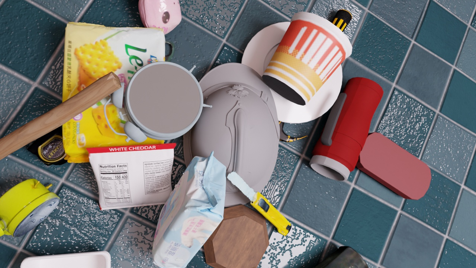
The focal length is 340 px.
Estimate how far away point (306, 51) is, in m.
0.551
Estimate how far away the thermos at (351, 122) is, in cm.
67.2
